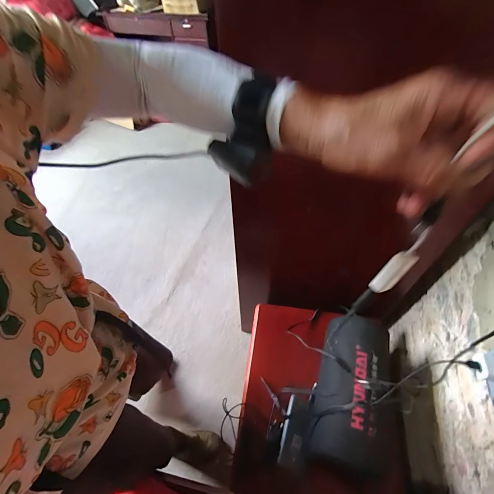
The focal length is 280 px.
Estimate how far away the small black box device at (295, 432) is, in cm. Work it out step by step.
Edge pixels: (299, 395), (289, 469)
Physical size ~ 17.5 cm
Size in pixels = sqrt((299 - 289)**2 + (469 - 395)**2) = 75 px
Depth = focal length * physical size / size in pixels = 280 * 17.5 / 75 = 65.3 cm
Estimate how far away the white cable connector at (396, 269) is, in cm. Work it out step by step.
Edge pixels: (411, 252), (374, 292)
Physical size ~ 5.2 cm
Size in pixels = sqrt((411 - 374)**2 + (292 - 252)**2) = 54 px
Depth = focal length * physical size / size in pixels = 280 * 5.2 / 54 = 27.0 cm
